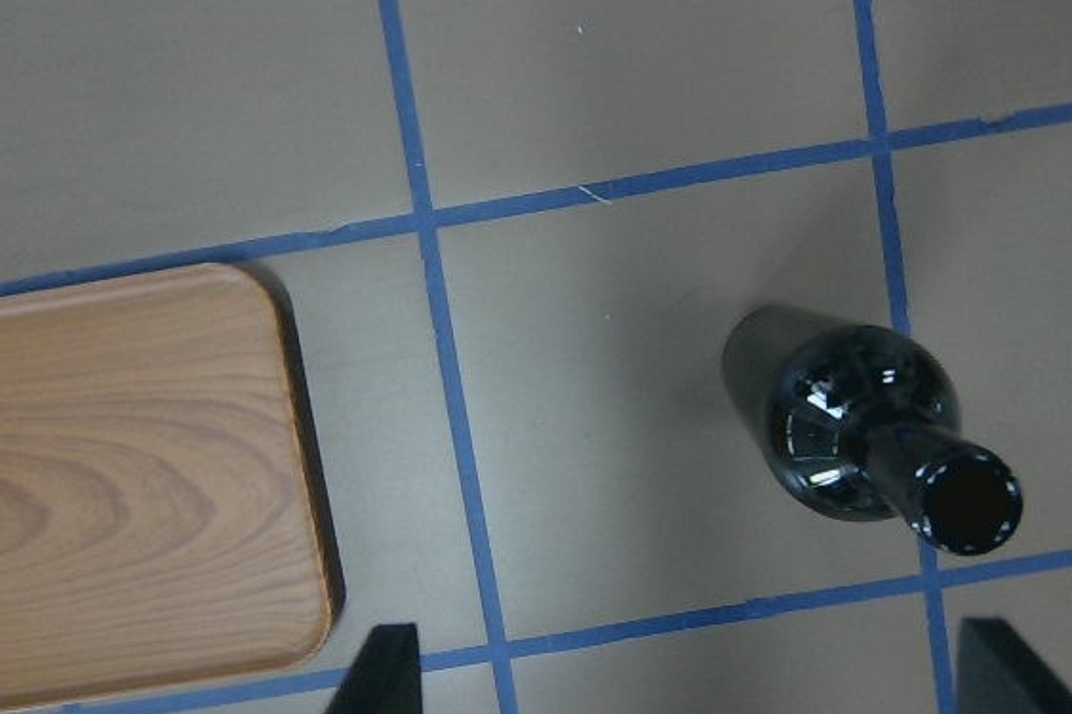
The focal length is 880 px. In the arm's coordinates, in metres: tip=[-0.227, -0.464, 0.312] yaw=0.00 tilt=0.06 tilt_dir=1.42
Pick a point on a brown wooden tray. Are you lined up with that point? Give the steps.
Brown wooden tray: at (166, 560)
Spot straight below the gripper: (636, 403)
Error right in the image ≈ -0.259 m
Error up in the image ≈ -0.083 m
Image right, in the arm's axes = (cos(yaw), sin(yaw)) = (cos(0.00), sin(0.00)) = (1.000, 0.000)
Image up, in the arm's axes = (-sin(yaw), cos(yaw)) = (0.000, 1.000)
Move = error right * image right + error up * image up = -0.259 * (1.000, 0.000) + (-0.083) * (0.000, 1.000) = (-0.259, -0.083) m
Goal = tip + move = (-0.227, -0.464) + (-0.259, -0.083) = (-0.486, -0.547) m
Length of the move = sqrt((-0.259)^2 + (-0.083)^2) = 0.272 m
Lined up (within 0.02 m)? 0.272 >= 0.02, so no
